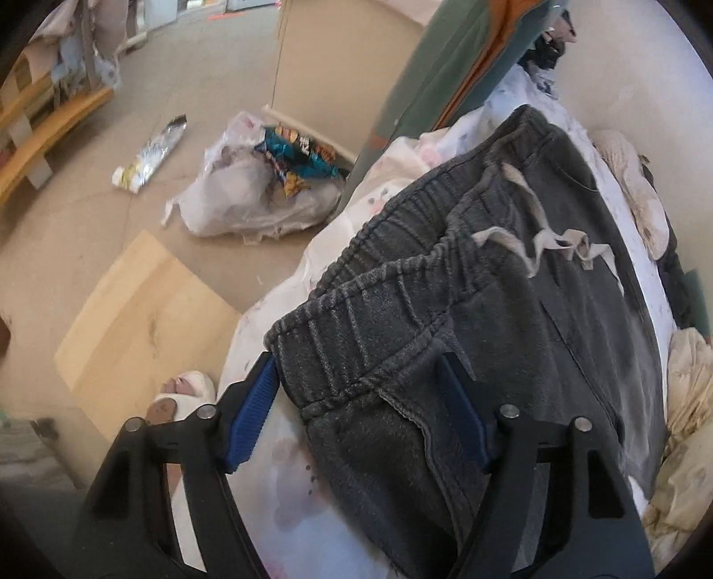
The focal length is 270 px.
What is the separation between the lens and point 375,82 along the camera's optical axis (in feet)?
1.275

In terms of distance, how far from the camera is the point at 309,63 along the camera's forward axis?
0.407 metres

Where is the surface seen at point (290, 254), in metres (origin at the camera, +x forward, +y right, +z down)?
(0.589, -0.144, -0.076)

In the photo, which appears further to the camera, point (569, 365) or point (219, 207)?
point (219, 207)

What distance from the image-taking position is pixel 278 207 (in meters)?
0.545

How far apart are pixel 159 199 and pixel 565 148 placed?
0.777m

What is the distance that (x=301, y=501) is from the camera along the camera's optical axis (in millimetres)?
86

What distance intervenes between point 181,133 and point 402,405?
0.849m

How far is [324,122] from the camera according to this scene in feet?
1.723

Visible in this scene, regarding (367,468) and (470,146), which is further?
(470,146)

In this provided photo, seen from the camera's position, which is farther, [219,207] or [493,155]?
[219,207]

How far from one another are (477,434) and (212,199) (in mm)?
583

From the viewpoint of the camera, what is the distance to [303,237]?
61.0 cm

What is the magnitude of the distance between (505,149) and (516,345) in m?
0.171

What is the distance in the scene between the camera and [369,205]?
0.612 feet

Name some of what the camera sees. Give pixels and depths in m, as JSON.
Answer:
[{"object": "foil wrapper", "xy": [152, 152], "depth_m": 0.516}, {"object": "elastic waistband", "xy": [366, 312], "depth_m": 0.105}, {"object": "plastic bag", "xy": [250, 192], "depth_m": 0.504}, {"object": "wooden board", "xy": [143, 321], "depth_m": 0.349}]

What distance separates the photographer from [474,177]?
172 mm

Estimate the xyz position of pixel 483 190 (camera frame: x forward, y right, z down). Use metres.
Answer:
(0.164, 0.086, -0.067)
